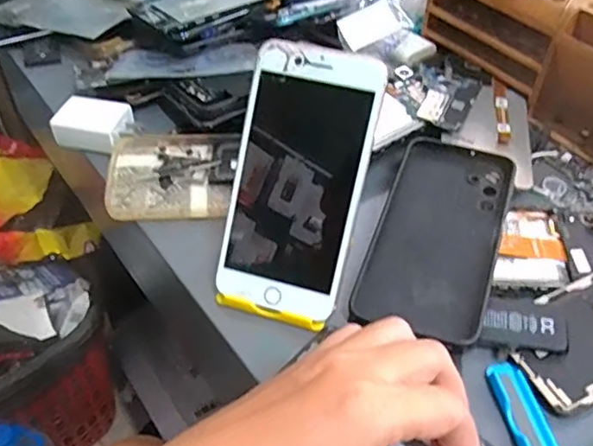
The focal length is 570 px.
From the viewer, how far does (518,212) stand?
0.404m

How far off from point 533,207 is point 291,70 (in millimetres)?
205

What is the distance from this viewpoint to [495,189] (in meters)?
0.410

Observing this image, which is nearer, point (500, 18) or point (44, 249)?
point (500, 18)

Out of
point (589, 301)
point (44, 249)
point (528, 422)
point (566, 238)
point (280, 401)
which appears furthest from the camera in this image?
point (44, 249)

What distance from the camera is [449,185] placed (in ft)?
1.355

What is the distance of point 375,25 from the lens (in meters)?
0.506

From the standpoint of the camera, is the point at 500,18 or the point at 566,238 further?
the point at 500,18

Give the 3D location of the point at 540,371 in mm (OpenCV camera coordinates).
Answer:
(140, 85, 326)

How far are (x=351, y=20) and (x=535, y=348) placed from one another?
1.038 feet

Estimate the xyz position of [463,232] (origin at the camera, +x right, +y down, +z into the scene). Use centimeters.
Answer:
(11.5, 0.6, 39.0)

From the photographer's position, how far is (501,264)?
375 mm

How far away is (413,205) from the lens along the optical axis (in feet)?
1.321

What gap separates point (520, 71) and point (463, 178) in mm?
135

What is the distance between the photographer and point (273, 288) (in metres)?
0.349

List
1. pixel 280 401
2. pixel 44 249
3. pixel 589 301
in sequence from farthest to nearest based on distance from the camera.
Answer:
pixel 44 249 > pixel 589 301 > pixel 280 401

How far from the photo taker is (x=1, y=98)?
1.155 m

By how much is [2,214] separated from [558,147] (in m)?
0.723

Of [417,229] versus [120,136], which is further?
[120,136]

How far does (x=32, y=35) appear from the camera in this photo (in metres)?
0.555

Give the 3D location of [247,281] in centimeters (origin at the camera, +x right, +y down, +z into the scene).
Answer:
(-3.0, 3.6, 35.4)

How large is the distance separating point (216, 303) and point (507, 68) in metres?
0.327

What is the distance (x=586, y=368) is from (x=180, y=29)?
40.2cm
